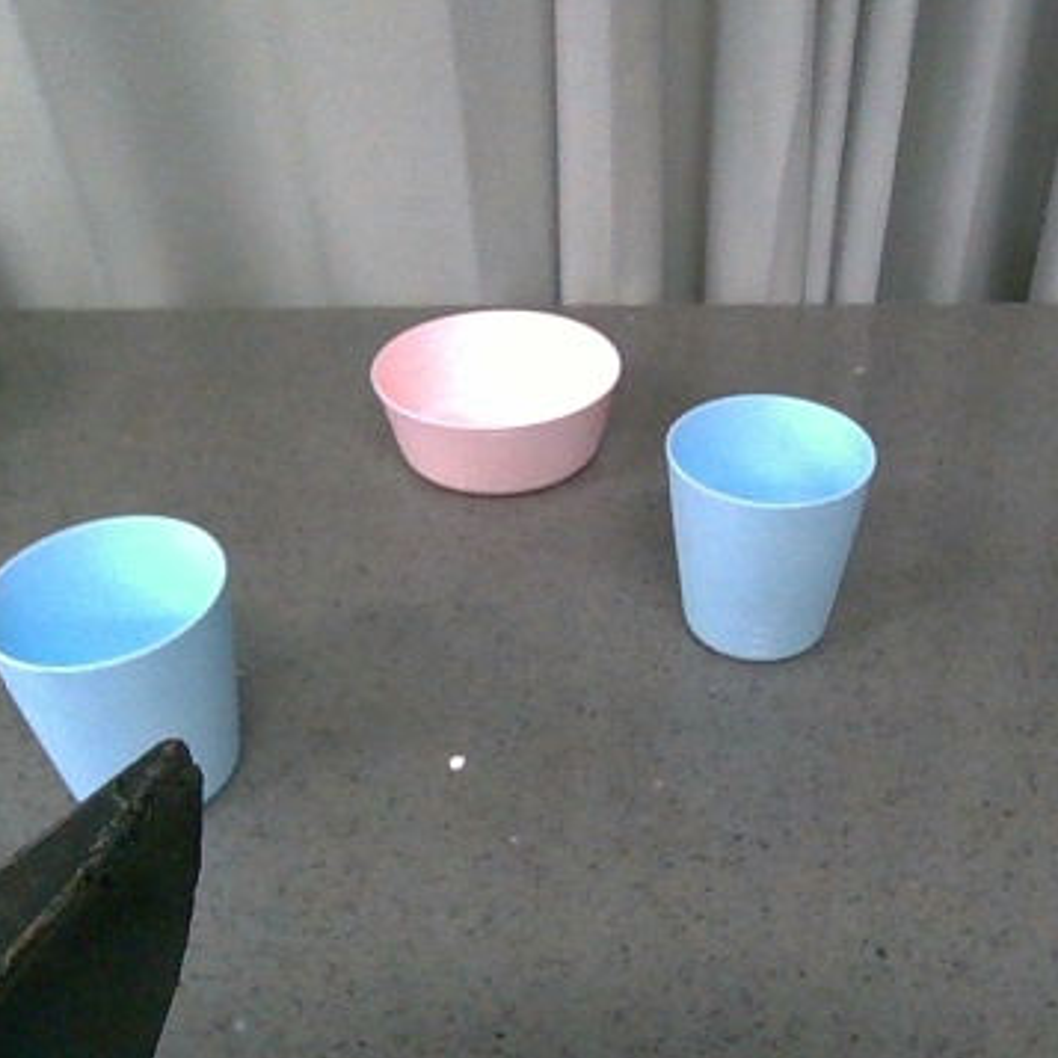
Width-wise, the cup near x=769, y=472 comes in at 3 in.
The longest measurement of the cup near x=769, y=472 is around 4 in.
